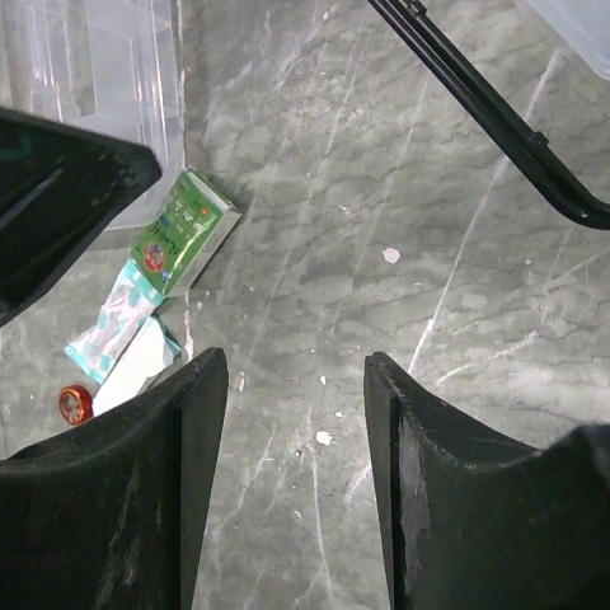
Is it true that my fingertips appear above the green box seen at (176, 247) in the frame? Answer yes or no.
No.
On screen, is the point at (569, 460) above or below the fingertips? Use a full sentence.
In the 2D image, the point at (569, 460) is below the fingertips.
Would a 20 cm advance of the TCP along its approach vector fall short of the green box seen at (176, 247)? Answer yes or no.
No
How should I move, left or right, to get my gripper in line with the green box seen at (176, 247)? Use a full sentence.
For alignment with the green box seen at (176, 247), the direction of travel is left.
